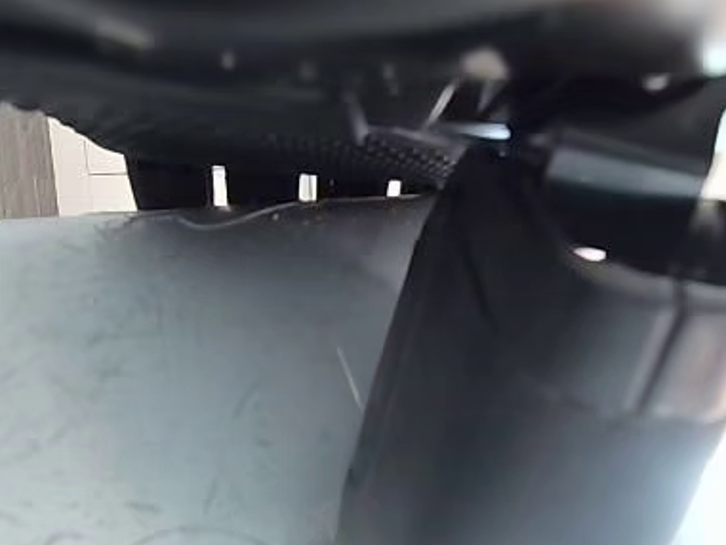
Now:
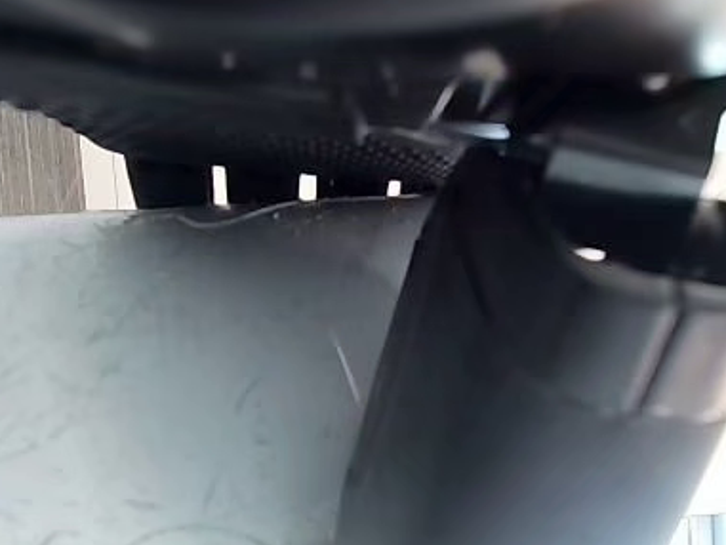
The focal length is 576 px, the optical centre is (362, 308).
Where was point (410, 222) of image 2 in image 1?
on the gripper
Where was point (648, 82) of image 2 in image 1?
on the gripper
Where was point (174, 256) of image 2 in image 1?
moved
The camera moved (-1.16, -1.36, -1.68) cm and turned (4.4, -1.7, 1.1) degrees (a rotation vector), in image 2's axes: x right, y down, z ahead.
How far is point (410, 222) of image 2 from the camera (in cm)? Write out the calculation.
In image 1: it moves with the camera, so can't triangulate
Depth by eye ≈ 9.6 cm
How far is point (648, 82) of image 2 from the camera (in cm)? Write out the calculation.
In image 1: it moves with the camera, so can't triangulate
Depth by eye ≈ 6.0 cm
